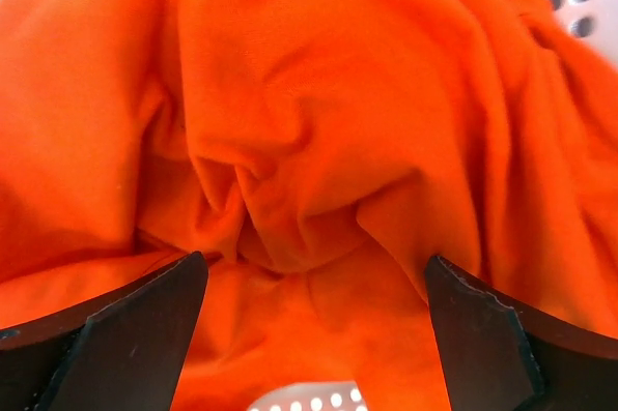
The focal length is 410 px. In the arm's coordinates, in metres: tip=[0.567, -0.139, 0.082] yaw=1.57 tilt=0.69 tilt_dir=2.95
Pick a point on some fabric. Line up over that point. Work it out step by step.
Fabric: at (324, 126)
Spot straight below the gripper: (314, 263)
Gap right in the image ≈ 0.001 m
Gap up in the image ≈ 0.049 m
Image right, in the arm's axes = (cos(yaw), sin(yaw)) = (cos(1.57), sin(1.57)) = (0.001, 1.000)
Image up, in the arm's axes = (-sin(yaw), cos(yaw)) = (-1.000, 0.001)
Move = gap right * image right + gap up * image up = 0.001 * (0.001, 1.000) + 0.049 * (-1.000, 0.001) = (-0.049, 0.001) m
New position = tip + move = (0.567, -0.139) + (-0.049, 0.001) = (0.518, -0.138) m
Length of the move = sqrt((-0.049)^2 + 0.001^2) = 0.049 m
Lined up already (within 0.02 m)? 0.049 >= 0.02, so no
